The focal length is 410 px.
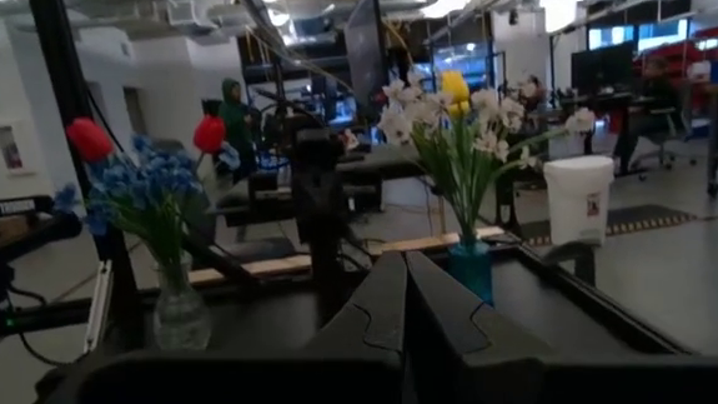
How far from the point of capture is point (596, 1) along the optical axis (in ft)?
16.401

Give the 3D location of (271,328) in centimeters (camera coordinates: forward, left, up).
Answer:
(61.5, 13.2, -19.0)

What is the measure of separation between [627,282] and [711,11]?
13.475ft

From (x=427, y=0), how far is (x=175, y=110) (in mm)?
3630

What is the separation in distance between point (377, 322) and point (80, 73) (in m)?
0.776

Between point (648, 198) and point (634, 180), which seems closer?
point (648, 198)

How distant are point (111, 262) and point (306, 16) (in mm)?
5158

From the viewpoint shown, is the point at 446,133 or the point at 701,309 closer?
the point at 446,133

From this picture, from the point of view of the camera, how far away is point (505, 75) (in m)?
5.338

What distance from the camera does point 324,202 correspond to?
529mm

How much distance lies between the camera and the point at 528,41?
17.177ft

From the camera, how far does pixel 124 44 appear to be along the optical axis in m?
5.133

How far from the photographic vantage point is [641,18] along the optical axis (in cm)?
485.8

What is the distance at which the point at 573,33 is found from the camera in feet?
16.673

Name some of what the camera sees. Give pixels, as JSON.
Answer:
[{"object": "clear vase", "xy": [179, 318]}]

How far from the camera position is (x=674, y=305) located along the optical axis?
2043 mm

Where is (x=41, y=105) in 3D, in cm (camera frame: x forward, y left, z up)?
(474.6, 370.9, 112.5)

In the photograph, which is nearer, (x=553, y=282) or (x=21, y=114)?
(x=553, y=282)
